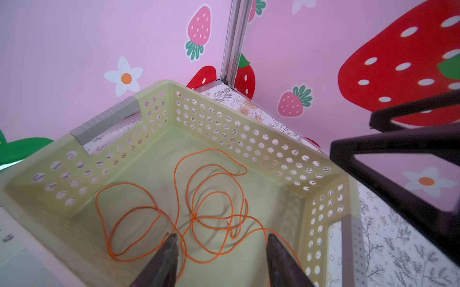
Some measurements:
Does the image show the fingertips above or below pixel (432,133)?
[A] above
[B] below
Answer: [B]
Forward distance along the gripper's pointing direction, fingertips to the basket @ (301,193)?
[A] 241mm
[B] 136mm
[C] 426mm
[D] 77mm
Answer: [B]
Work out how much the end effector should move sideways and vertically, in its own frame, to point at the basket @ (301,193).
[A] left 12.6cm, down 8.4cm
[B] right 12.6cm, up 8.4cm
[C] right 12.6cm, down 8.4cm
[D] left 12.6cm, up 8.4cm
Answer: [C]
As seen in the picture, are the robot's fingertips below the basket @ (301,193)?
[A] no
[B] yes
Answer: [B]
